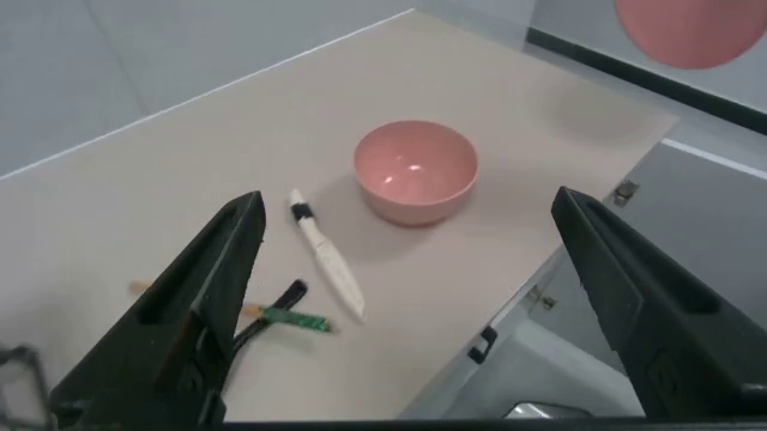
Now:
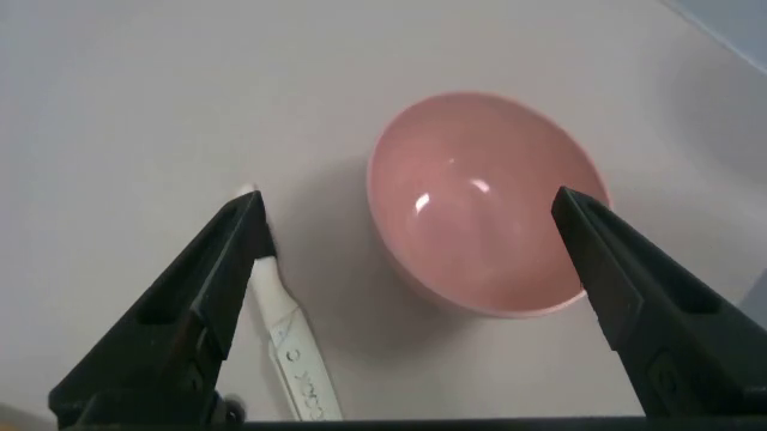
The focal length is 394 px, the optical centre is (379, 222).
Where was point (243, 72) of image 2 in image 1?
[281, 140]
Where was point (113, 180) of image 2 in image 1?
[222, 200]
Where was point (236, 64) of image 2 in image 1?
[276, 137]
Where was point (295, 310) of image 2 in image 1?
[326, 240]
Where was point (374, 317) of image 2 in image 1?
[369, 240]
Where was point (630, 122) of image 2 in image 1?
[524, 126]
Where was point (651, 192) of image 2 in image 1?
[538, 160]
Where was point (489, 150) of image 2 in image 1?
[418, 146]
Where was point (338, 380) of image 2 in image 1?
[353, 268]
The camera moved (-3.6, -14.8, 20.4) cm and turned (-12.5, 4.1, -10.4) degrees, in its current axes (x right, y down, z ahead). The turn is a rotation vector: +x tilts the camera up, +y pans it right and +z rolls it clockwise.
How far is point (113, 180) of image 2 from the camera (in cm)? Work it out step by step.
In image 1: (222, 200)
Lens distortion: small
Without the rotation = (222, 200) rotated by (12.5, -4.1, 10.4) degrees = (195, 76)
Shift in y = 76 - 180 = -104 px
Pixels from centre = 76 - 222 = -146 px
Depth = (focal length * move down - pixels from centre * move ahead) / shift = (394 * (-14.8) - (-146) * 20.4) / (-104) = (-5831.2 - (-2978.4)) / (-104) = -2852.8 / (-104) = 27.4 cm
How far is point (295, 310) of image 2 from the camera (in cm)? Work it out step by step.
In image 1: (326, 240)
Lens distortion: small
Without the rotation = (326, 240) rotated by (12.5, -4.1, 10.4) degrees = (301, 141)
Shift in y = 141 - 310 = -169 px
Pixels from centre = 141 - 222 = -81 px
Depth = (focal length * move down - pixels from centre * move ahead) / shift = (394 * (-14.8) - (-81) * 20.4) / (-169) = (-5831.2 - (-1652.4)) / (-169) = -4178.8 / (-169) = 24.7 cm
